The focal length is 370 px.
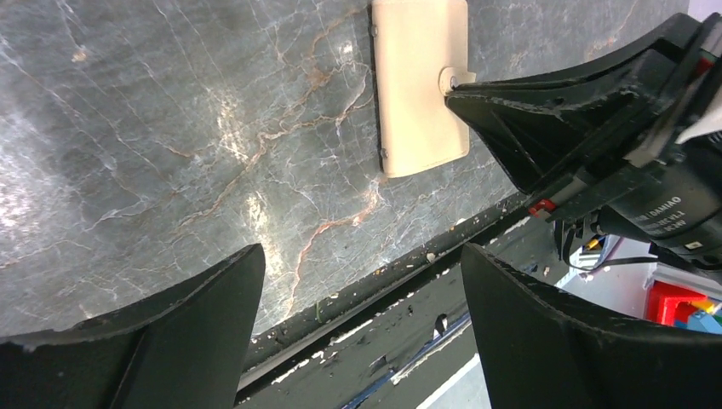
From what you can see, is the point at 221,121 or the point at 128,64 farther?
the point at 221,121

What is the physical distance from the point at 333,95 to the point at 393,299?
15.9cm

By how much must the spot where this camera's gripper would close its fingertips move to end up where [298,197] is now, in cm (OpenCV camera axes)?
(-3.8, -2.4, 6.5)

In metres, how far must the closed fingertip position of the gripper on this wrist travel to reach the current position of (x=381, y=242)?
0.113

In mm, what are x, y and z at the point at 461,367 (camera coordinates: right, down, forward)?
(91, 156, 354)

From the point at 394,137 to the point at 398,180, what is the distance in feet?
0.114

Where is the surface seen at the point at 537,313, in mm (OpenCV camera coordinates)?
(38, 24, 83)

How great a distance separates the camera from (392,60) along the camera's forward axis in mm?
220

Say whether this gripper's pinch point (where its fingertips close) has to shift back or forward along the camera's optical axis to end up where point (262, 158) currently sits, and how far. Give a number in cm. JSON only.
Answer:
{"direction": "forward", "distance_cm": 4.7}

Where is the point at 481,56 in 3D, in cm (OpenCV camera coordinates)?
(8.8, -11.5, 28.3)

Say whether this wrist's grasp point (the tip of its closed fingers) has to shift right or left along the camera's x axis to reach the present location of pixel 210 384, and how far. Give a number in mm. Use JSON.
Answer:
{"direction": "left", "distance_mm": 39}

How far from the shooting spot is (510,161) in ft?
0.754

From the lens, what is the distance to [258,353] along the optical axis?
0.733 feet

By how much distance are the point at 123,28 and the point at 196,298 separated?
12.6 centimetres

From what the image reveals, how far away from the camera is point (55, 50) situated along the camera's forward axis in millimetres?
139

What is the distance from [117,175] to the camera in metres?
0.159

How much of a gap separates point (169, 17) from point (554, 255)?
16.75 inches

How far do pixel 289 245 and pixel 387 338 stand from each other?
12.2 centimetres

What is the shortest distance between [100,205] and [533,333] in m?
0.172

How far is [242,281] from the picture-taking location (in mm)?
120

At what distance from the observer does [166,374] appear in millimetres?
75

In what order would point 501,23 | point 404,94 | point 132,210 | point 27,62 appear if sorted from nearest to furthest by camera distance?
point 27,62, point 132,210, point 404,94, point 501,23

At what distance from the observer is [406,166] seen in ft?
0.805

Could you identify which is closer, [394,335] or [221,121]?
[221,121]

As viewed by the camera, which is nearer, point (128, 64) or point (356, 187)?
point (128, 64)

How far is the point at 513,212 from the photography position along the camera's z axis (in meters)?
0.372

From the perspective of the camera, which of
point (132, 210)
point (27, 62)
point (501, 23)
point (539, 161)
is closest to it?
point (27, 62)
